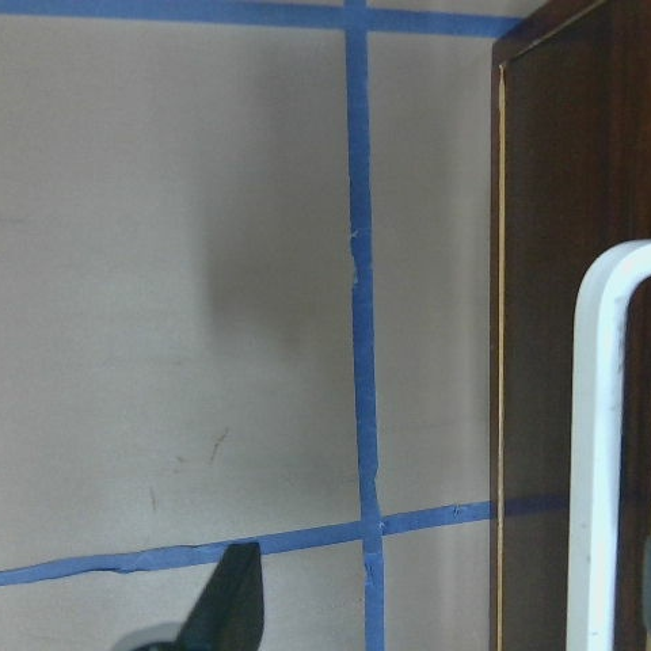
If I'm the end effector, what's the offset to the white handle from my fingertips (metres)?
Right: 0.04 m, up: 0.07 m and back: 0.00 m
